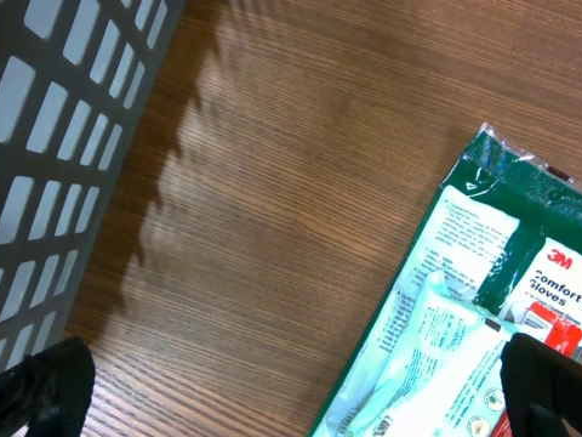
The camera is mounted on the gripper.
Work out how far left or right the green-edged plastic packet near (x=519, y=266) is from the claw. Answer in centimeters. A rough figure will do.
14 cm to the right.
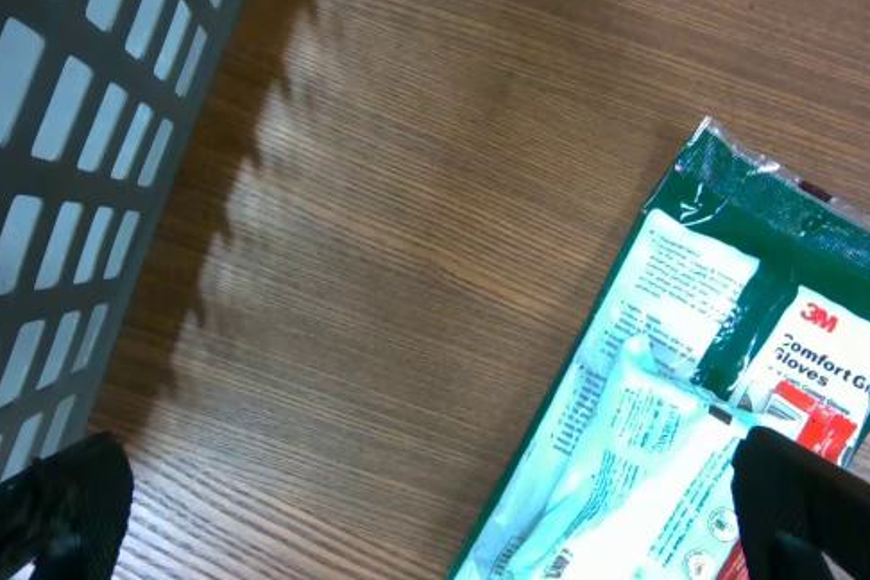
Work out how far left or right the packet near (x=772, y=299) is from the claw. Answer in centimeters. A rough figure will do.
15 cm to the right.
